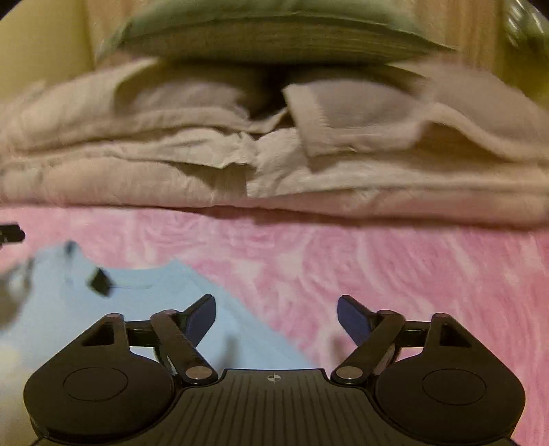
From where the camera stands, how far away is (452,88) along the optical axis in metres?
0.205

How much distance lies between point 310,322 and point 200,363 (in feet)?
0.459

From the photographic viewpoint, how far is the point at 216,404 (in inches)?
1.88

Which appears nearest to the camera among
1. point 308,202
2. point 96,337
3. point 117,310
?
point 96,337

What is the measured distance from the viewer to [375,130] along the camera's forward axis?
0.223 m

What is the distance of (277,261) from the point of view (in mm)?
235

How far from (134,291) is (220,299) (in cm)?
8.2

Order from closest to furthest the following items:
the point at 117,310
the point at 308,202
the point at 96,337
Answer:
the point at 96,337 → the point at 117,310 → the point at 308,202

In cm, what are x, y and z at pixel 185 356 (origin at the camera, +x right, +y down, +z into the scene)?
(-2.4, 3.3, 6.6)

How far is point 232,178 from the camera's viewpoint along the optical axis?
26.5 centimetres

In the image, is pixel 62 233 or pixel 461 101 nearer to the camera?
pixel 461 101

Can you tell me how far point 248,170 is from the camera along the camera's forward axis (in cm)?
25.5

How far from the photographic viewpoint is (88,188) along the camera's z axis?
308 millimetres

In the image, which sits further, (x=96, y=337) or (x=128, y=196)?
(x=128, y=196)

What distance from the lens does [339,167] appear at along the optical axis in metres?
0.243

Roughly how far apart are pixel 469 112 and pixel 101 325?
0.351 meters

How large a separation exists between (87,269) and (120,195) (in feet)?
0.380

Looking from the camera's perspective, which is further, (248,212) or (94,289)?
(248,212)

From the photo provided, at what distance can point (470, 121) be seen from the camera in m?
0.193

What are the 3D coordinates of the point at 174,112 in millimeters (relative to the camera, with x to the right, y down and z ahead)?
(-109, -145, 259)

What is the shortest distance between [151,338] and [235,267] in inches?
5.87

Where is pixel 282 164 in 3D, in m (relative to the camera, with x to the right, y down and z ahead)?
(0.013, -0.073, 0.247)

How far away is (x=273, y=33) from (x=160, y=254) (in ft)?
0.895
